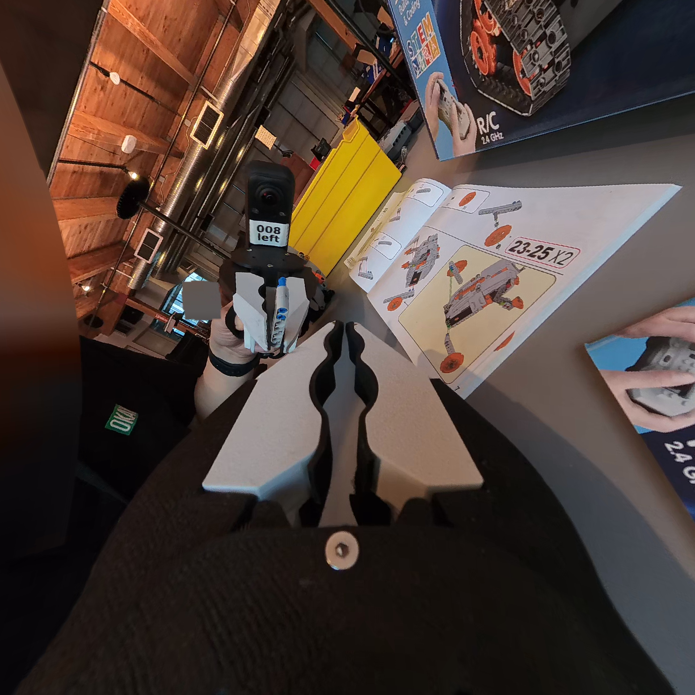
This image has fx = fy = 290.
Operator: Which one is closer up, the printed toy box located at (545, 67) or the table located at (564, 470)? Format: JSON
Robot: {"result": "table"}
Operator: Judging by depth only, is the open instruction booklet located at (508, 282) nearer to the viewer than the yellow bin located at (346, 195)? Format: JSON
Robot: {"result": true}
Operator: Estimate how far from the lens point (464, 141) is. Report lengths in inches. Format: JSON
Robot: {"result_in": 9.0}
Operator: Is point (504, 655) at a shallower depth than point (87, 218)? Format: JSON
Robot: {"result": true}
